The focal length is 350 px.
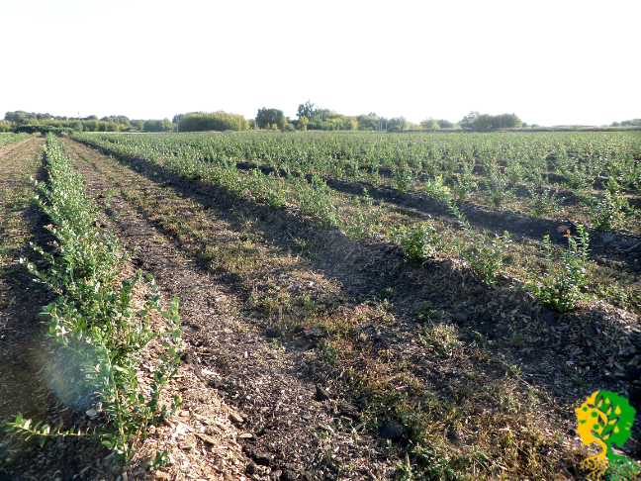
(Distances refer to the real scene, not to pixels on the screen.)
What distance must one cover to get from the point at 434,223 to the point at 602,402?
18.7 feet

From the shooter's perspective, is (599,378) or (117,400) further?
(599,378)

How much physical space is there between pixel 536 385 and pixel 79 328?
3892 millimetres

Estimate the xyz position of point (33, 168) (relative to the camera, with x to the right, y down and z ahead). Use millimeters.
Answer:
(-15272, -3811, 18812)

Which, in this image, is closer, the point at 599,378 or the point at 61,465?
the point at 61,465

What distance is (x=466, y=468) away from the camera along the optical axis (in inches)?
102

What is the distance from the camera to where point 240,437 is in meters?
2.93

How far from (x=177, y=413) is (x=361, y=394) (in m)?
1.64

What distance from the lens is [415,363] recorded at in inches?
148

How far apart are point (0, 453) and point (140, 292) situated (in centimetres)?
272

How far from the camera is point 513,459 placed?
264 cm

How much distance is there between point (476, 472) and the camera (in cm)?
255

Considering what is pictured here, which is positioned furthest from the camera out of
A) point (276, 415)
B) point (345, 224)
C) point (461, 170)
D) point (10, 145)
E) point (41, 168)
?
point (10, 145)

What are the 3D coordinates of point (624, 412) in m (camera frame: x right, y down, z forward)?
(2.56, 1.44, 2.97)

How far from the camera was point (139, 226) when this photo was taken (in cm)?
848

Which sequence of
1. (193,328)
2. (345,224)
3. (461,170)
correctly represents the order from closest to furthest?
(193,328) < (345,224) < (461,170)

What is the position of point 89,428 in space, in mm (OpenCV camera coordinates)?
(-1738, 1411, 2664)

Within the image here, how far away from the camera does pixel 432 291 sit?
512 centimetres

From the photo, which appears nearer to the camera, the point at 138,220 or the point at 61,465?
the point at 61,465

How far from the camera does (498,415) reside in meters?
3.04

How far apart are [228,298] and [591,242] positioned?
7289mm

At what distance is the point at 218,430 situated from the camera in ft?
9.61

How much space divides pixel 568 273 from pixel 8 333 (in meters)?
6.63
